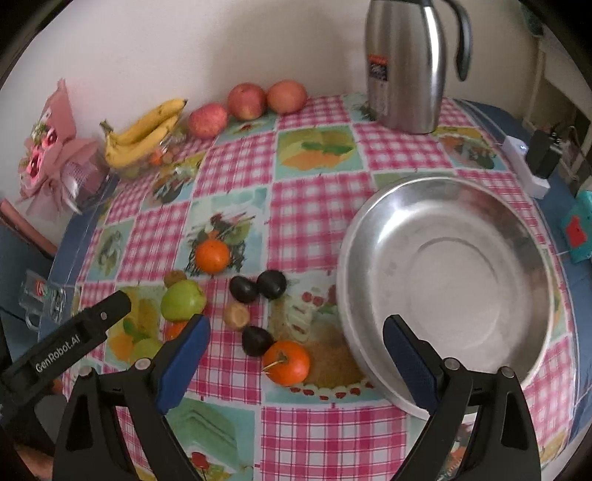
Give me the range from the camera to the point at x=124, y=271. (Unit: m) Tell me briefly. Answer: From where the picture was taken, the point at x=124, y=271 is about 0.270 m away.
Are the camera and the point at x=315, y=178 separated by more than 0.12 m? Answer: Yes
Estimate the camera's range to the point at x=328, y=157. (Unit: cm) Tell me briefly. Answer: The point at x=328, y=157 is at a depth of 27.7 cm.
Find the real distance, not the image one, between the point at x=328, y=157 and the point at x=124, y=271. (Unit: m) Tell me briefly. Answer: The distance of the point at x=328, y=157 from the point at x=124, y=271 is about 0.336 m.
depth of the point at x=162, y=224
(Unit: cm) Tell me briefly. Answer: Measured from the camera, the point at x=162, y=224 is 29.2 cm away.
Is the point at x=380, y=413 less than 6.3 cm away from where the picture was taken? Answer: No
